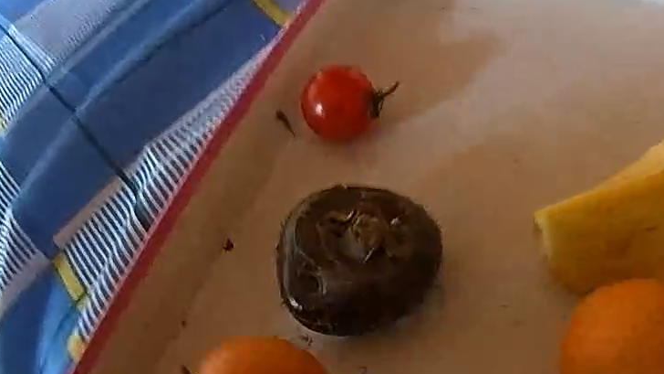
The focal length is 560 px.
Operator: Exceeds 0.09 m in width: the dark round fruit at (360, 257)? Return a boolean.
Robot: False
Operator: Exceeds 0.063 m in width: the red tomato at (340, 102)? Return a boolean.
Robot: False
Operator: closest to cam between the dark round fruit at (360, 257) and the red tomato at (340, 102)? Answer in a sentence.
Robot: I'd say the dark round fruit.
